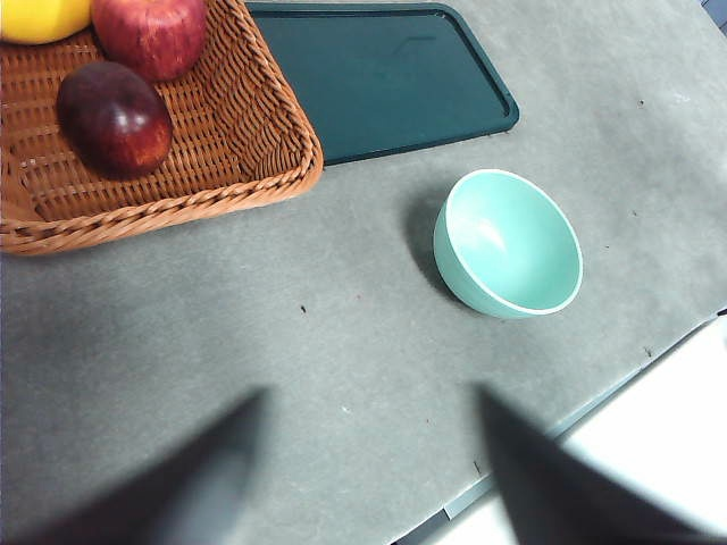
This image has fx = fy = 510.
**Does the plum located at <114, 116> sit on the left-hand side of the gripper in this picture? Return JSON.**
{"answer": true}

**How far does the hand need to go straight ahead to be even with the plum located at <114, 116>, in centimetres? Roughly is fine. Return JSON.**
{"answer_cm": 19}

